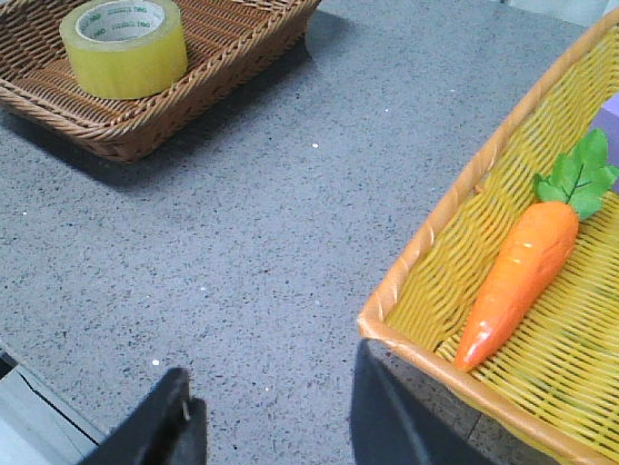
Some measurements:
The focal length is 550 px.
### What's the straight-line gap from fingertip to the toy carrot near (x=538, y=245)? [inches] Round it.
11 in.

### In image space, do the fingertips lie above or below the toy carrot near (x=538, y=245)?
Below.

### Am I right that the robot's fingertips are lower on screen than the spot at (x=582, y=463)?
No.

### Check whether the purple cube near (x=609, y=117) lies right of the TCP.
Yes.

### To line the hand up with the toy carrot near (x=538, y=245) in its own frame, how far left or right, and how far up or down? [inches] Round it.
Right 7 in / down 2 in.

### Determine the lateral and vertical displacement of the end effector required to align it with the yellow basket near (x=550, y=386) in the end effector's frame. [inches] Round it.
Right 6 in / down 4 in.

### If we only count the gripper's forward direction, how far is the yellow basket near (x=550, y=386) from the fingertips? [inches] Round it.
7 in.

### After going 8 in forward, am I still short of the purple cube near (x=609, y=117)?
Yes.

